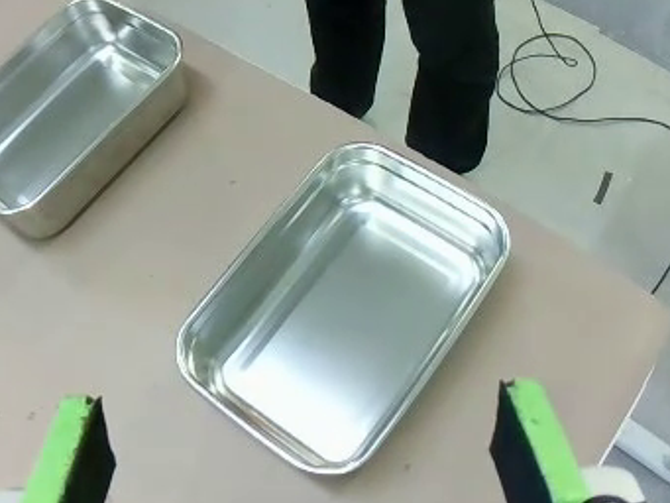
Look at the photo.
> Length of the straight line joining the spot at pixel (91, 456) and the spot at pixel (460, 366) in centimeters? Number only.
33.1
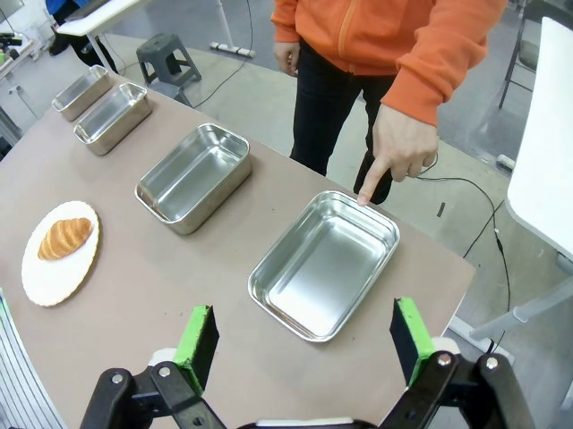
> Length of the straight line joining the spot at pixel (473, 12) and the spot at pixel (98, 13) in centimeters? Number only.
145.8
